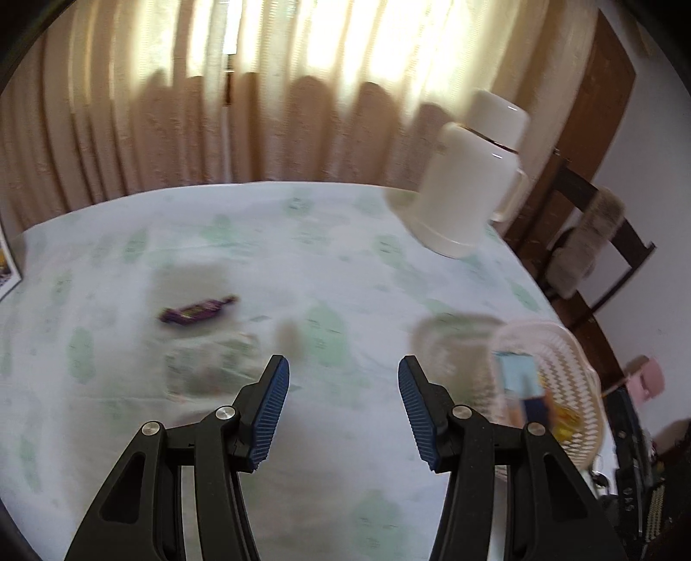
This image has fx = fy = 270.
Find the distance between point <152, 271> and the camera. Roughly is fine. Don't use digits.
ten inches
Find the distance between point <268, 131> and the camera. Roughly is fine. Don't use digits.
twenty-four inches
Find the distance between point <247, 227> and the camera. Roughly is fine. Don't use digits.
thirteen inches
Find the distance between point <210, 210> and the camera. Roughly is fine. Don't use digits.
thirteen inches
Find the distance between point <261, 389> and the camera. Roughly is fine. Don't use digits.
three inches
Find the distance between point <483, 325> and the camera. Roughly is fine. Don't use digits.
twelve inches
